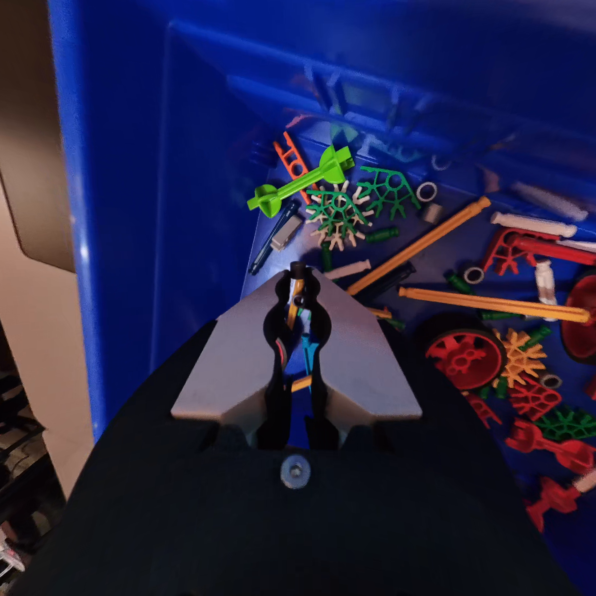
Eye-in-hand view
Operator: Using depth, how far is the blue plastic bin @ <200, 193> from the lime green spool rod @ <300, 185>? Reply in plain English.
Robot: A string stretched from the blue plastic bin @ <200, 193> to the lime green spool rod @ <300, 185> would measure 5.5 cm.
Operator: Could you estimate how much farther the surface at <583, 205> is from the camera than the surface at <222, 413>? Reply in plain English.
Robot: The surface at <583, 205> sits deeper in the scene than the surface at <222, 413>, by 2.8 cm.
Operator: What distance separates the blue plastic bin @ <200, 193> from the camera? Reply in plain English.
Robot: The blue plastic bin @ <200, 193> lies at roughly 10.4 cm from the camera.
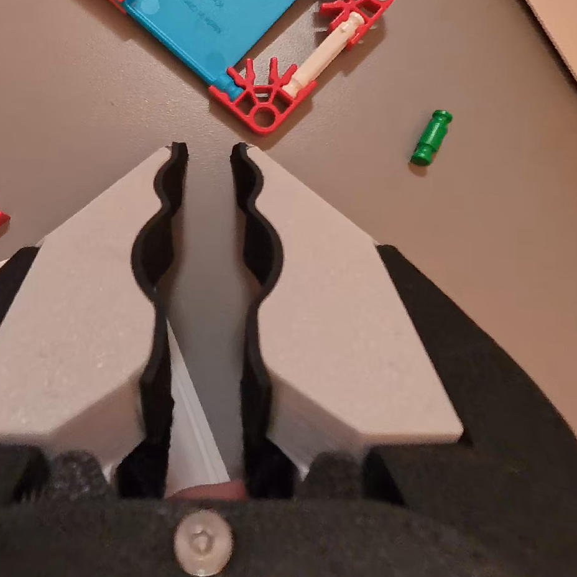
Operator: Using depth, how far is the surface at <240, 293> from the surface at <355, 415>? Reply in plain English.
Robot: A string stretched from the surface at <240, 293> to the surface at <355, 415> would measure 8.2 cm.
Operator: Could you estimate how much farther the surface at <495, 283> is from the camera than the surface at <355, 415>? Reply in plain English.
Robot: The surface at <495, 283> sits deeper in the scene than the surface at <355, 415>, by 8.8 cm.
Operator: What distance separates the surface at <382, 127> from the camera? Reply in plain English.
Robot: The surface at <382, 127> lies at roughly 15.7 cm from the camera.
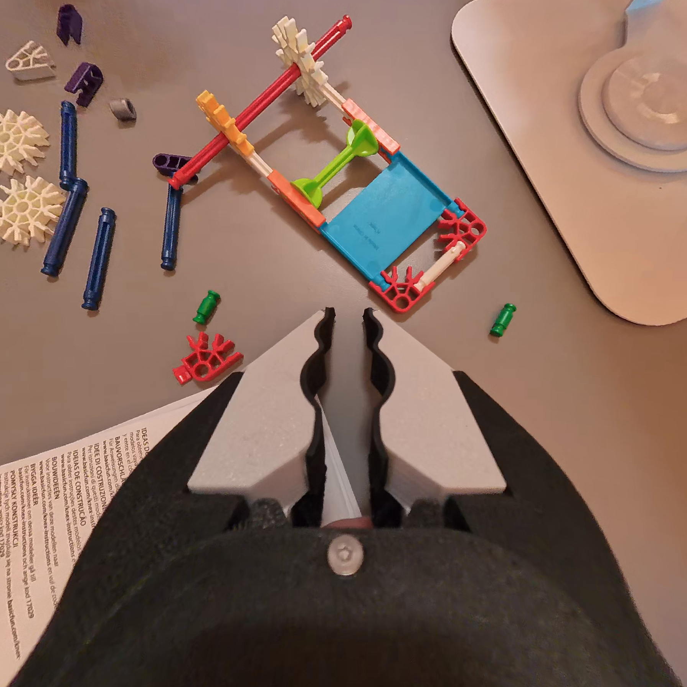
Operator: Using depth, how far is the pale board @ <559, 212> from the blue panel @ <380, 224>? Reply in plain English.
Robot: A string stretched from the pale board @ <559, 212> to the blue panel @ <380, 224> would measure 9.8 cm.
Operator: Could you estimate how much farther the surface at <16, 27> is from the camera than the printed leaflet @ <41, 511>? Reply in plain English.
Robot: The surface at <16, 27> sits deeper in the scene than the printed leaflet @ <41, 511>, by 7.1 cm.
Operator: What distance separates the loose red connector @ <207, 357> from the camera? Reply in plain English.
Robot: The loose red connector @ <207, 357> lies at roughly 15.4 cm from the camera.
